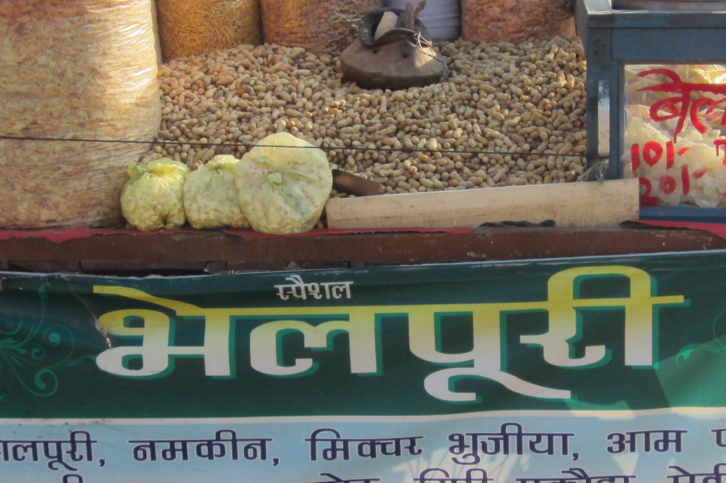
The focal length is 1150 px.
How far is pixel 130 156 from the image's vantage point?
7.78 ft

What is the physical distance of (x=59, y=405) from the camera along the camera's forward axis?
224 cm

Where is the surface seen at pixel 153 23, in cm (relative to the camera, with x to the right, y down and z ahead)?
(-48, -50, 264)

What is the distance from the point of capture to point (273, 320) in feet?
7.12

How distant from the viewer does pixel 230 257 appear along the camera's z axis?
7.21ft

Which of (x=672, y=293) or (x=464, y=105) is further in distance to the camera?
(x=464, y=105)

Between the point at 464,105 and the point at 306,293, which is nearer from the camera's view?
the point at 306,293

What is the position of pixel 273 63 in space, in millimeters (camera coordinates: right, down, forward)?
(-215, -429, 2750)

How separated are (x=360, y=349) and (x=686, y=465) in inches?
26.4

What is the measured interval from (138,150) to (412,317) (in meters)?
0.69

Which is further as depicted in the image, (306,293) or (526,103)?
(526,103)

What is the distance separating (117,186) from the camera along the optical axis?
2.34 m

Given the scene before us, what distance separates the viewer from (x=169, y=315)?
86.2 inches

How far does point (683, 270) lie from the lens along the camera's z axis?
2119mm

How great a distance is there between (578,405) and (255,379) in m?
0.62

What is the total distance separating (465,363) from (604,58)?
642 millimetres

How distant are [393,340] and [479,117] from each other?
618 millimetres

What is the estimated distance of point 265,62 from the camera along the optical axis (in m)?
2.76

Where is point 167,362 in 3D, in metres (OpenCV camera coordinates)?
(-0.37, 0.23, 2.21)

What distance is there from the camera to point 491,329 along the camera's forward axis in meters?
2.16

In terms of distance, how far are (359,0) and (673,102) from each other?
90cm
